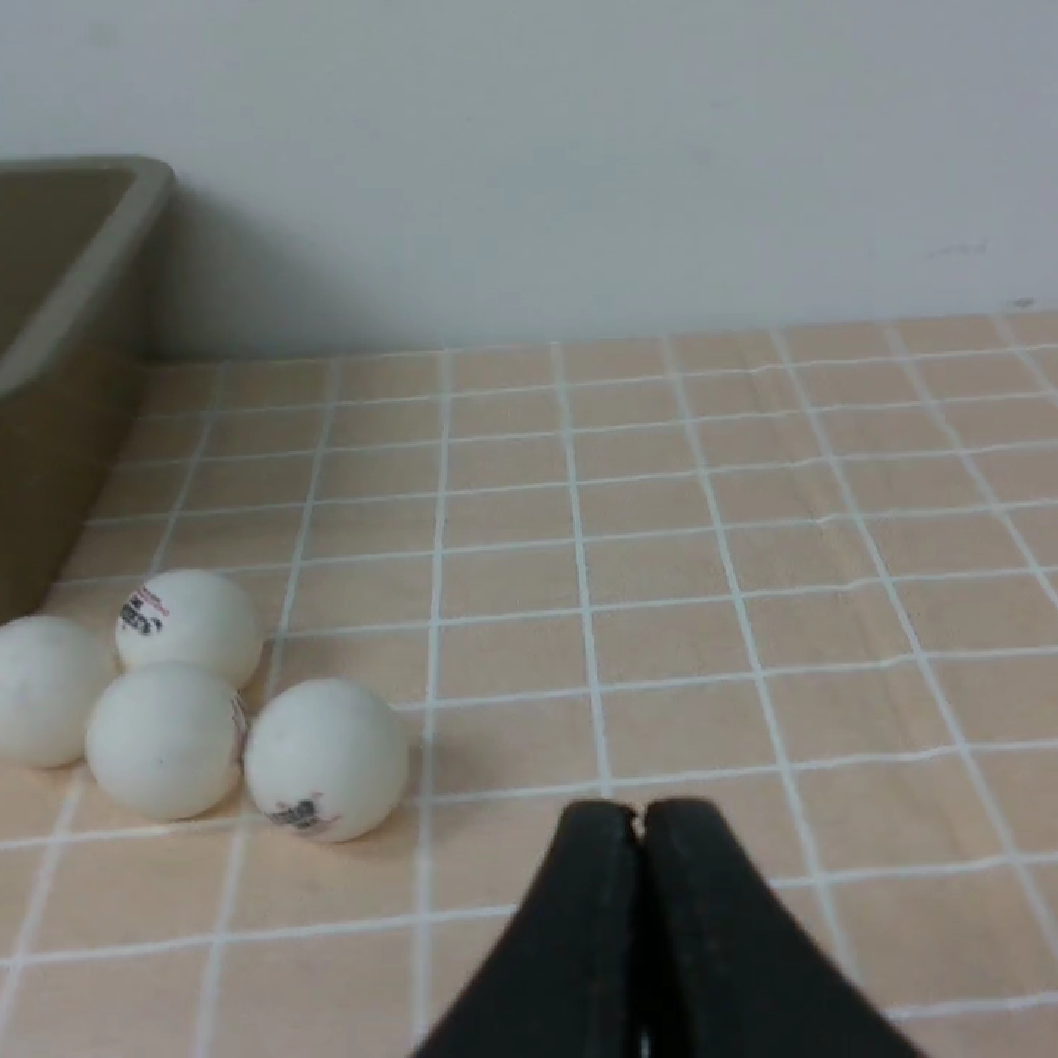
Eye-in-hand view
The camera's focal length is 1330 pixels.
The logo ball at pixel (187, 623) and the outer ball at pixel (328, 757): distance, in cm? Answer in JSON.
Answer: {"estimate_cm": 7.4}
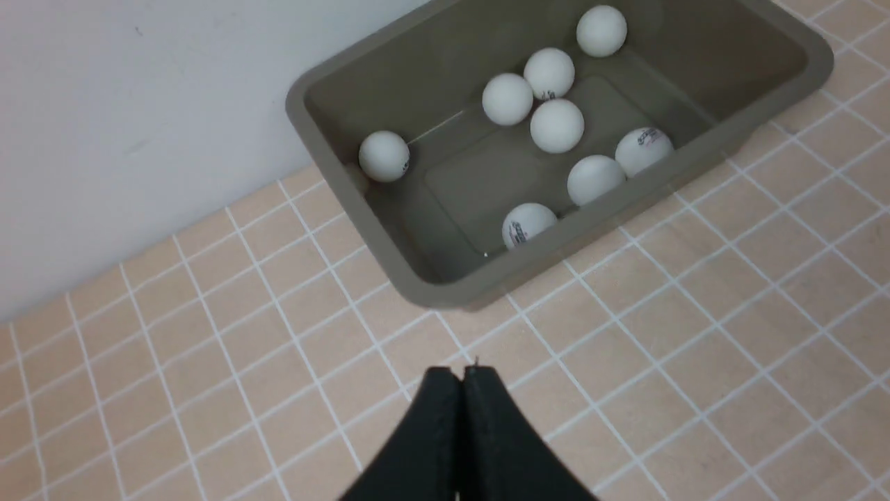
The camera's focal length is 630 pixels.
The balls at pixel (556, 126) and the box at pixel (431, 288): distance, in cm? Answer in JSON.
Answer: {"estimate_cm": 18.9}
